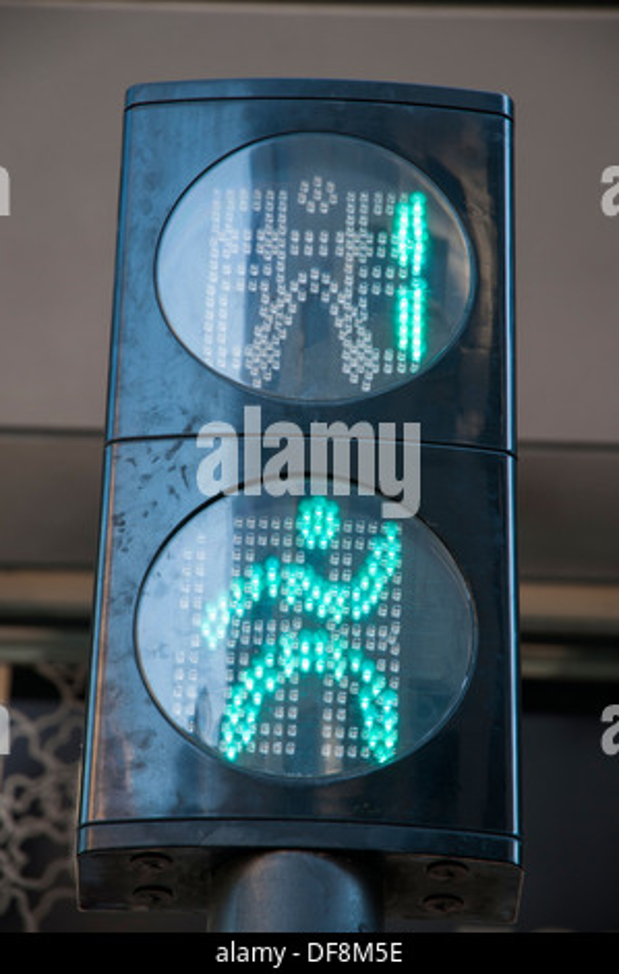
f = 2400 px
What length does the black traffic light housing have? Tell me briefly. I'd put the black traffic light housing at 46 centimeters.
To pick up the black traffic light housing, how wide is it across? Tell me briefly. 25 centimeters, roughly.
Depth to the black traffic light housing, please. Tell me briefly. 144 centimeters, roughly.
